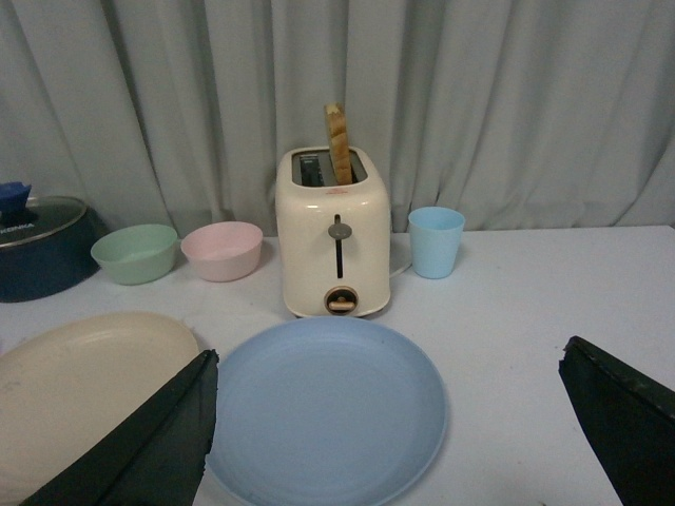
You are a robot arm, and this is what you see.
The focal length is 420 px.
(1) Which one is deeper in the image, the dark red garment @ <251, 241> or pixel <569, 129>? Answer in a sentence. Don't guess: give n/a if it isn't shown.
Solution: n/a
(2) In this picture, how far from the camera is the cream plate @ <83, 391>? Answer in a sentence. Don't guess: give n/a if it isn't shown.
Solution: The range from the camera to the cream plate @ <83, 391> is 42.8 cm.
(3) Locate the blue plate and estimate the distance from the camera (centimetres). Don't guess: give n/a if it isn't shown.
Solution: <326, 408>, 40.2 cm
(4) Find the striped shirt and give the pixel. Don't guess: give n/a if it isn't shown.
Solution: n/a
